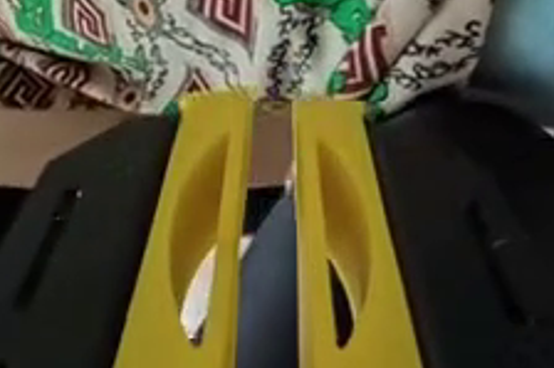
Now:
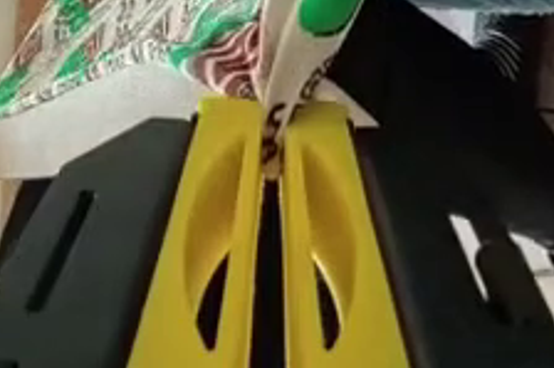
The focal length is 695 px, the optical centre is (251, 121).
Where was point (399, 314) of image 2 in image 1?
on the gripper
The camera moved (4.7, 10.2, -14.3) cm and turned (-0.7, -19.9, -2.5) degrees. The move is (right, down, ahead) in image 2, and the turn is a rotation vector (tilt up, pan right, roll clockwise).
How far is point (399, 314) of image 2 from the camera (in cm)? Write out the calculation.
Same point in image 1: it moves with the camera, so can't triangulate
Estimated depth: about 8.1 cm
